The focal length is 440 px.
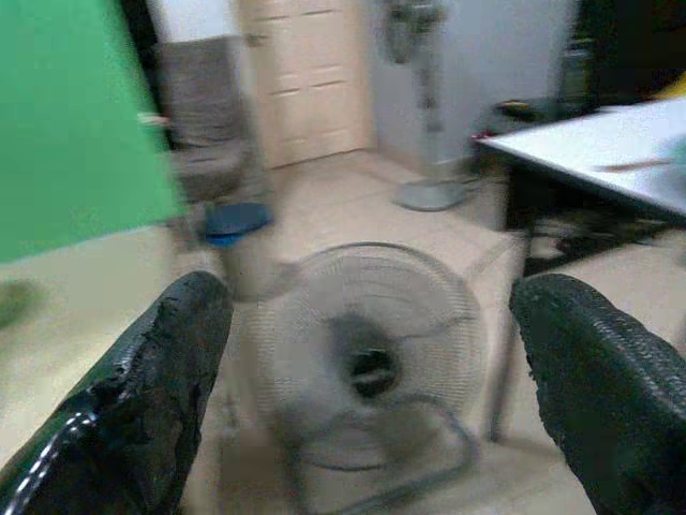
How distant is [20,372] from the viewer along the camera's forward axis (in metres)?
0.330

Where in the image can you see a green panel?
(64,119)

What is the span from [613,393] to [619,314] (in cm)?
2.0

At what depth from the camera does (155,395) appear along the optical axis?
0.065m

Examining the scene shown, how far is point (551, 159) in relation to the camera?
22.37 inches

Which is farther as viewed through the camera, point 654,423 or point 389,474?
point 389,474

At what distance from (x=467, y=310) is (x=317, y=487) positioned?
48.5cm

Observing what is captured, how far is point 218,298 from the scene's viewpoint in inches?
3.51

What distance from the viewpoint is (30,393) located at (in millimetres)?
308

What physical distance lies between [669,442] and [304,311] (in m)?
0.764

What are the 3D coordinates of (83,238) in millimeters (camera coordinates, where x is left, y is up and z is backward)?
(310, 17, -518)

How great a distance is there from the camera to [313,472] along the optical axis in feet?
3.077

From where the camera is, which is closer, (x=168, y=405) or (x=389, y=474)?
(x=168, y=405)

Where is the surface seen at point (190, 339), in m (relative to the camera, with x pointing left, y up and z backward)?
(0.026, -0.015, -0.075)

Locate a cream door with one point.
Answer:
(306, 75)

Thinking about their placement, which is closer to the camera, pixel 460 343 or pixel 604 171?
pixel 604 171

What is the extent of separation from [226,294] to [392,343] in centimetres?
72.9

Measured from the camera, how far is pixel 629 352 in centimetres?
6.6

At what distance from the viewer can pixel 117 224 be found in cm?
52.1
